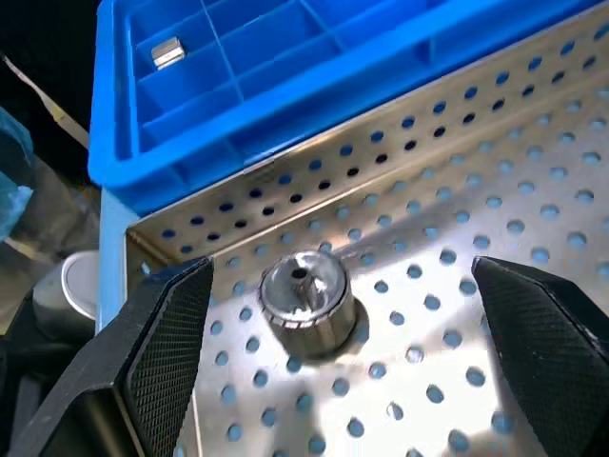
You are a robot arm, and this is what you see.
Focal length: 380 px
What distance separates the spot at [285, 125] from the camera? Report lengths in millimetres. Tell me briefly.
From the lens, the spot at [285, 125] is about 151 millimetres away.
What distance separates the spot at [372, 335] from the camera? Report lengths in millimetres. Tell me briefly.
From the lens, the spot at [372, 335] is about 135 millimetres away.
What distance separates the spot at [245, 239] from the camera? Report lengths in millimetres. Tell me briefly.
From the lens, the spot at [245, 239] is about 176 millimetres away.
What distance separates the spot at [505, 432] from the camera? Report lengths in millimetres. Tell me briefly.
From the lens, the spot at [505, 432] is about 107 millimetres away.
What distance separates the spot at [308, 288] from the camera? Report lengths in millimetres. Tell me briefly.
From the lens, the spot at [308, 288] is about 126 millimetres away.
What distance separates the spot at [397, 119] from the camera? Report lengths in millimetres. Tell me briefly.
From the lens, the spot at [397, 119] is about 154 millimetres away.
